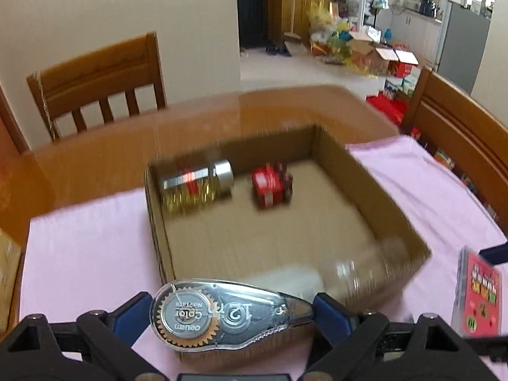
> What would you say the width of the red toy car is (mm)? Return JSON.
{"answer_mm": 52}
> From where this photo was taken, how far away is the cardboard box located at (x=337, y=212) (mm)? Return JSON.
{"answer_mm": 345}
